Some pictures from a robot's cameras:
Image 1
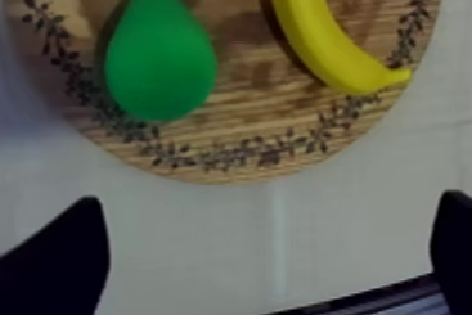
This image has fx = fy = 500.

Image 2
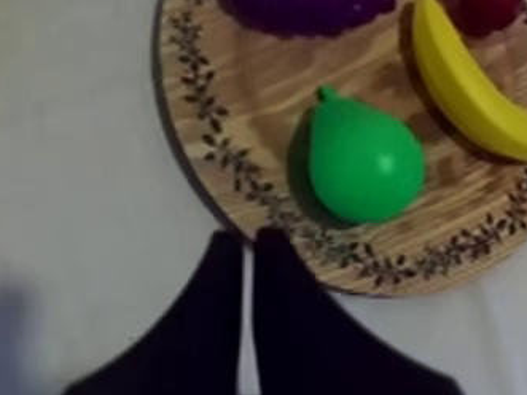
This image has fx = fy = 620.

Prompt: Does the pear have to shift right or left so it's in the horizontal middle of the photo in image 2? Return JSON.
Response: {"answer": "left"}

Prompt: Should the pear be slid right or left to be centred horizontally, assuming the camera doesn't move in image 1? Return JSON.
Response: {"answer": "right"}

